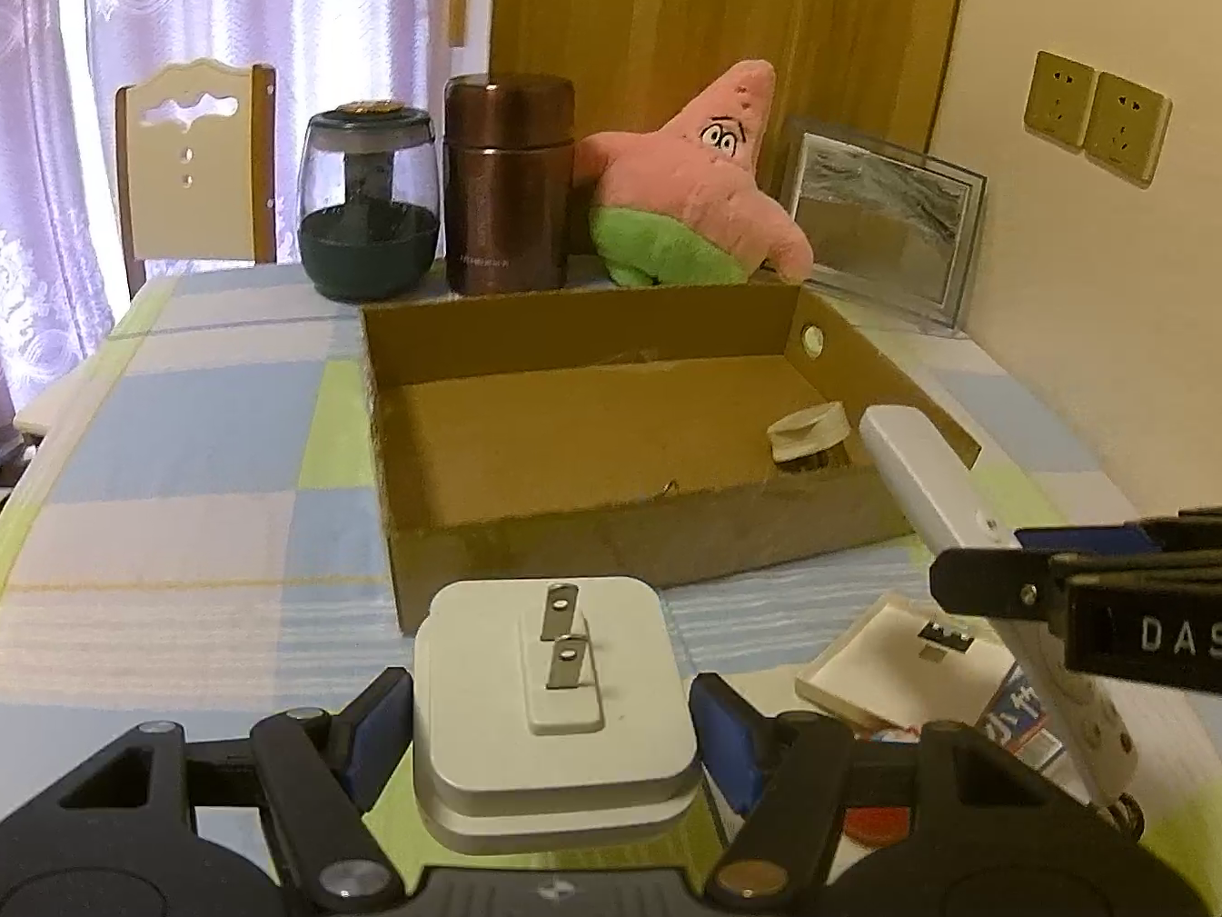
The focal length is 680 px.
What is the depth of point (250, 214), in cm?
101.6
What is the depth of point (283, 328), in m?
0.501
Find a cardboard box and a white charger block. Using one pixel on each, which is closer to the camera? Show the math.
Cardboard box: pixel (561, 432), depth: about 42.1 cm
White charger block: pixel (520, 764), depth: about 11.8 cm
Comparison: 11.8 < 42.1
Answer: white charger block
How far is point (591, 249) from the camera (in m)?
0.611
